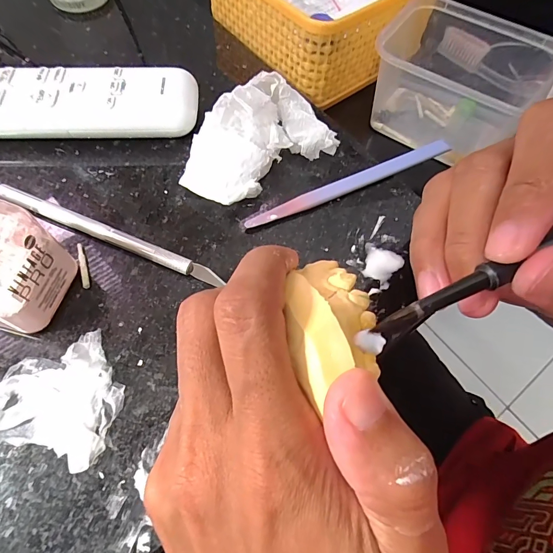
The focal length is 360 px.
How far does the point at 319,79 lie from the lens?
243mm

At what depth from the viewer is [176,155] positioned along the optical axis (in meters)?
0.22

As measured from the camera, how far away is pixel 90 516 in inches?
5.41

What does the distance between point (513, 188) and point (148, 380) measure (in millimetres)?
156

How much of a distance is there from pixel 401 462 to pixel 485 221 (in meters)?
0.08

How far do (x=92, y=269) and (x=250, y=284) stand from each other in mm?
122

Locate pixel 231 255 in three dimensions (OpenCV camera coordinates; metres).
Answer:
(-0.023, -0.011, 0.190)

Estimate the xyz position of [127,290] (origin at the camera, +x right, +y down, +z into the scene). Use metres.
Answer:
(-0.074, 0.007, 0.179)

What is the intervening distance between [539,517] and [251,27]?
1.227ft

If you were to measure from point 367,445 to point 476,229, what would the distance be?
77mm

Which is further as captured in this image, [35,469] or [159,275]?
[159,275]

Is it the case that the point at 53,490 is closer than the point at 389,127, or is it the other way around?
the point at 53,490

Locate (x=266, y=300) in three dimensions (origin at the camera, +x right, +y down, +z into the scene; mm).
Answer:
(-3, 6, 96)

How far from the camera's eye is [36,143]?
217 millimetres

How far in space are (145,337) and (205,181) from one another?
0.09m

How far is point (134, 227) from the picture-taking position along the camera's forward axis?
0.20 meters

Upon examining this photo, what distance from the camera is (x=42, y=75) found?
0.21 meters

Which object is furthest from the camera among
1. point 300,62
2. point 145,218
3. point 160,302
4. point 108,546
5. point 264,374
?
point 300,62

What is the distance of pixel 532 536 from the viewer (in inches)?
8.63

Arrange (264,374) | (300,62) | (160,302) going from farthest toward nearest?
(300,62), (160,302), (264,374)

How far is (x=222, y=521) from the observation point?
9.6cm

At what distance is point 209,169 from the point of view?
0.645 ft

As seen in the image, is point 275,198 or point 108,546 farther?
point 275,198
